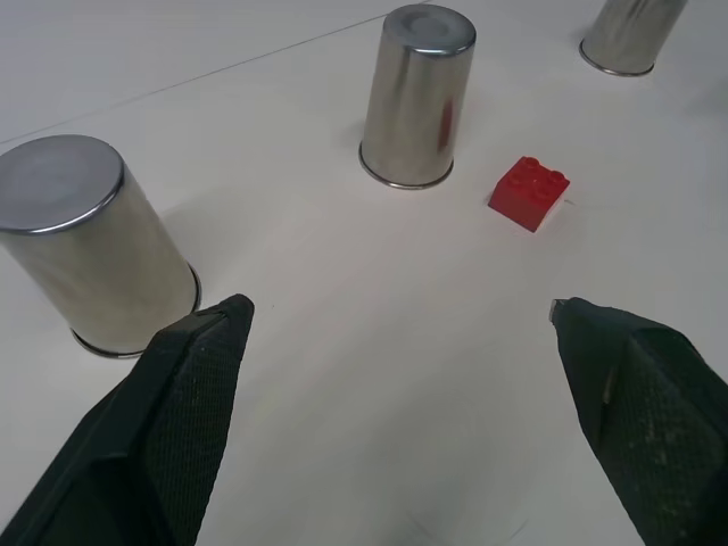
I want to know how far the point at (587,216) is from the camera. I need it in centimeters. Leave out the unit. 26.5
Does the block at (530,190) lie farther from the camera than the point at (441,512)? yes
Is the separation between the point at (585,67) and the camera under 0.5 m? yes
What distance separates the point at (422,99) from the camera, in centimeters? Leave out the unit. 23.5
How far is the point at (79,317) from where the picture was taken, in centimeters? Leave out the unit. 18.7
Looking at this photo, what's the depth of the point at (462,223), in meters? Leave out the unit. 0.259
